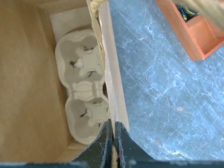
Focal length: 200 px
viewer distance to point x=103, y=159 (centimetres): 7.7
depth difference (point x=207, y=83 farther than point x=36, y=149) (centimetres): 22.2
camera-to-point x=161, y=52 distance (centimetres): 47.5
